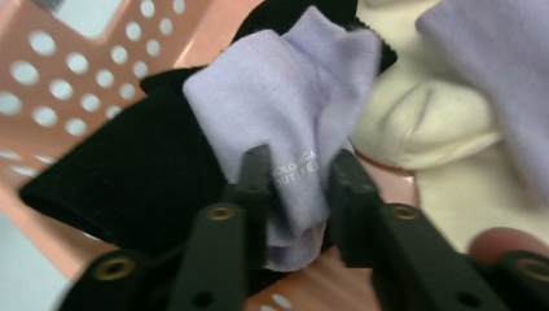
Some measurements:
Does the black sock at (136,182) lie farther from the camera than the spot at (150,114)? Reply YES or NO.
NO
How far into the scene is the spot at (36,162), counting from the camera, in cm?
In camera coordinates, the spot at (36,162) has a depth of 12.4 cm.
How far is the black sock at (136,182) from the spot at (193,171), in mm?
Measured in 3D, the distance from the black sock at (136,182) to the spot at (193,171) is 23 mm.
